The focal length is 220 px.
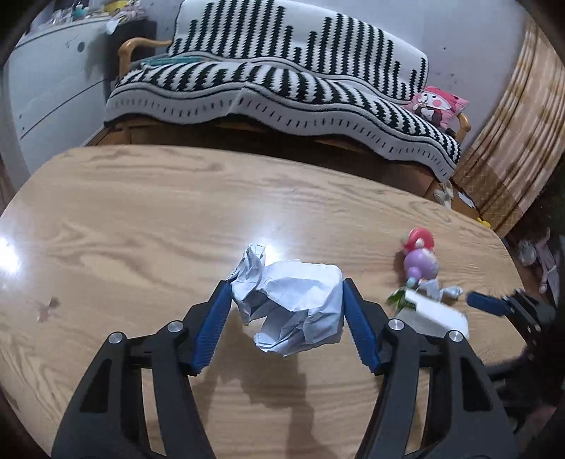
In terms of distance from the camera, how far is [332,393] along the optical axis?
13.7cm

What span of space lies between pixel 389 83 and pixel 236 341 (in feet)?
4.77

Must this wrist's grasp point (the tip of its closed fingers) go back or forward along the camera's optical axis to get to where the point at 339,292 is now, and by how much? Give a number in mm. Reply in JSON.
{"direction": "back", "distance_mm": 21}

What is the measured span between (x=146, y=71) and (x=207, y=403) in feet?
3.27

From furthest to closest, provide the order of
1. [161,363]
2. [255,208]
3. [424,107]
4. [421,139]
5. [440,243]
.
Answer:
1. [424,107]
2. [421,139]
3. [440,243]
4. [255,208]
5. [161,363]

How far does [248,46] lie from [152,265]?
1214 mm

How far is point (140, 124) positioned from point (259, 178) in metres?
0.74

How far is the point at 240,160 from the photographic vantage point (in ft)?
1.00

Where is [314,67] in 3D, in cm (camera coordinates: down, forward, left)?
(-87.6, 93.0, -17.1)

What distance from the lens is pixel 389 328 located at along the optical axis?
6.7cm

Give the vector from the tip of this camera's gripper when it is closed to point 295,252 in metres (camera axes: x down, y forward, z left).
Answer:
(-0.011, 0.091, -0.013)

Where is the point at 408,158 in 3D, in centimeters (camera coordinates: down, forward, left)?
(-30.9, 80.3, -54.9)

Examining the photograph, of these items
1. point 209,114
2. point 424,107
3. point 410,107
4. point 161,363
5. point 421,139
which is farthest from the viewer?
point 410,107

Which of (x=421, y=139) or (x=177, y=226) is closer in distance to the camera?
(x=177, y=226)

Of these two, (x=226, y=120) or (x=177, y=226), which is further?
(x=226, y=120)

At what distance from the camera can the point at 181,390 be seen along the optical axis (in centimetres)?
4.2

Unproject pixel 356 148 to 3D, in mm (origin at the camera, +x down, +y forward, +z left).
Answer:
(-323, 792, -290)

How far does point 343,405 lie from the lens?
13.0 cm

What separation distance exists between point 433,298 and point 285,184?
0.23 metres

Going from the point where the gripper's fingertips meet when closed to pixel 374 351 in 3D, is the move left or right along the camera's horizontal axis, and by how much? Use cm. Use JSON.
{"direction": "right", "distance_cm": 3.2}

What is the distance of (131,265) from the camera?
17.0 centimetres

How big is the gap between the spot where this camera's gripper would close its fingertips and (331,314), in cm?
4.0

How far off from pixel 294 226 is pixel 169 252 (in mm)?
137

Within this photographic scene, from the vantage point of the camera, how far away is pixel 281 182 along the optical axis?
11.43 inches

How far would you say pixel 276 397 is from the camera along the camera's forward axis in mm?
129

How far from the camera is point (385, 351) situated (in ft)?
0.20

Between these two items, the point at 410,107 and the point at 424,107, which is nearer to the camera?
the point at 424,107
